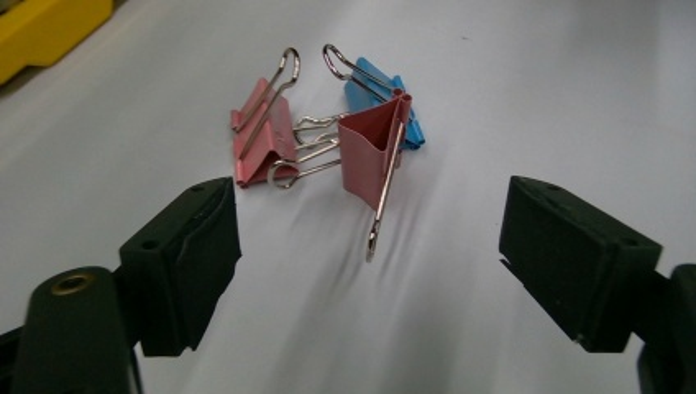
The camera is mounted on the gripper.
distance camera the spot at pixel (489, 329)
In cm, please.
I'd estimate 12.4cm.
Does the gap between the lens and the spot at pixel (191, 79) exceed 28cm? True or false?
False.
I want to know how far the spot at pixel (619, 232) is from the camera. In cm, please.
Around 7.0cm.
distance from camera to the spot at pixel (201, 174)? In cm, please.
16.0cm or so.
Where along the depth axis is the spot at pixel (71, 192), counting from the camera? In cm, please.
About 15.8cm.
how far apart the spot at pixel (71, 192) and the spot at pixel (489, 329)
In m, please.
I'd say 0.183m.
